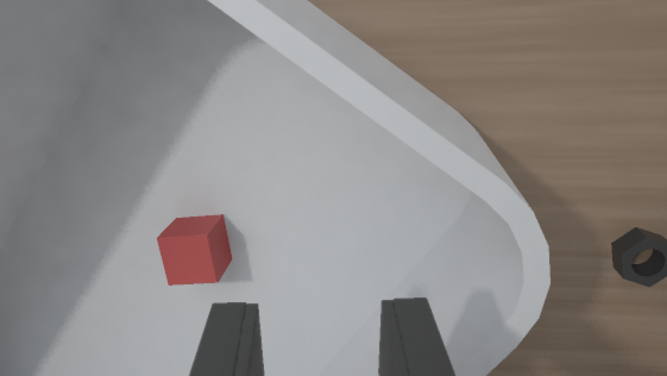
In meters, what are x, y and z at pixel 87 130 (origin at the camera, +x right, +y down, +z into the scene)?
(-0.103, -0.024, 0.216)

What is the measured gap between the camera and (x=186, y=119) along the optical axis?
210 mm

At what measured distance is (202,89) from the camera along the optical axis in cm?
20.5

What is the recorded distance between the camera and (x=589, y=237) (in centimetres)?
21.6

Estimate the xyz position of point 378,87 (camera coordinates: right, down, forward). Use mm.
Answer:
(11, -24, 123)

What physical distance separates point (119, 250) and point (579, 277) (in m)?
0.201

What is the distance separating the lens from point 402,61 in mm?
199

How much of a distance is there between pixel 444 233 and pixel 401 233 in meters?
0.017

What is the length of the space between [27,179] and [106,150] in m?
0.036

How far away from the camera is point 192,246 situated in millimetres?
205

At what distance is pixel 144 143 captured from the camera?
0.215 m

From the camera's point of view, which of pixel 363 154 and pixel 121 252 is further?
pixel 121 252

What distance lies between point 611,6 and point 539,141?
0.053m

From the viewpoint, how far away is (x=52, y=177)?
0.225 meters

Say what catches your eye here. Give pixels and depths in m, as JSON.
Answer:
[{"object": "bin", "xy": [200, 130], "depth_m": 0.211}, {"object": "nut", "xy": [652, 264], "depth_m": 0.213}, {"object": "block", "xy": [195, 250], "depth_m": 0.205}]

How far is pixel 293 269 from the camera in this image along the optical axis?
0.228 m
